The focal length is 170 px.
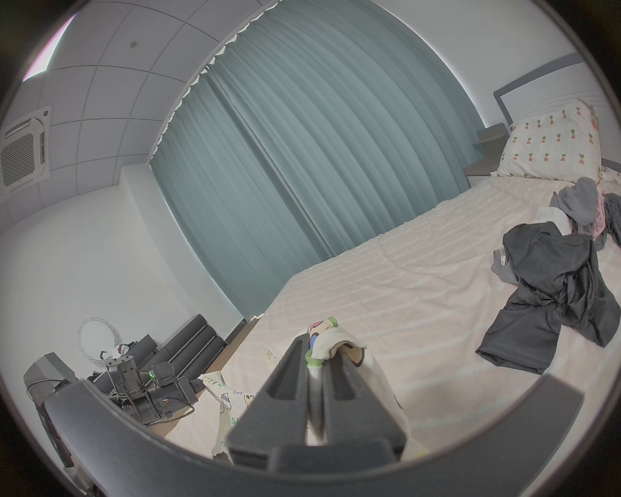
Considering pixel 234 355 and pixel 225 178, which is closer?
pixel 234 355

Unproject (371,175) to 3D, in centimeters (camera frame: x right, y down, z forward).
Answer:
(45.8, -54.5, 115.0)

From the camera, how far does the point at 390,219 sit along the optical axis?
1220 millimetres

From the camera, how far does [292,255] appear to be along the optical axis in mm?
1612

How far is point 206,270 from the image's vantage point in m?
2.127

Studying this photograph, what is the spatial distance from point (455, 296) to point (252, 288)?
201.7 centimetres

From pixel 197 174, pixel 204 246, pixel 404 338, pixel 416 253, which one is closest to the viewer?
pixel 404 338

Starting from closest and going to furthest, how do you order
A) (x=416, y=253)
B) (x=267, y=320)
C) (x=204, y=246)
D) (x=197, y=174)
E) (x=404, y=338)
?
(x=404, y=338) → (x=416, y=253) → (x=267, y=320) → (x=197, y=174) → (x=204, y=246)

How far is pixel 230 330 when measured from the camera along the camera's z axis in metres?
2.036

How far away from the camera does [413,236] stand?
2.404 feet

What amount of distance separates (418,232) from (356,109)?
0.998 meters

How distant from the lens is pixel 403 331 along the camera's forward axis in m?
0.349

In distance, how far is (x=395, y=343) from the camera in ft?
1.102

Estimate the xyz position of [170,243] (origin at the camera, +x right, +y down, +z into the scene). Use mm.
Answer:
(-1845, -75, 1814)

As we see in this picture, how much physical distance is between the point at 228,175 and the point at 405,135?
1.591 metres

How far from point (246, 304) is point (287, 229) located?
131.8 cm

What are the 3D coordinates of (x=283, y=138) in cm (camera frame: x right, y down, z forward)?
(-21.8, -90.9, 121.9)

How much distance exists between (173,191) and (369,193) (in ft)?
7.955

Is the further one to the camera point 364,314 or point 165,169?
point 165,169

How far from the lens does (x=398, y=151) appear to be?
102.5 centimetres

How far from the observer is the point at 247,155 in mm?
1358

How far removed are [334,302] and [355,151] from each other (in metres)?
1.069

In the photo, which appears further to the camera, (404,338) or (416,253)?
(416,253)
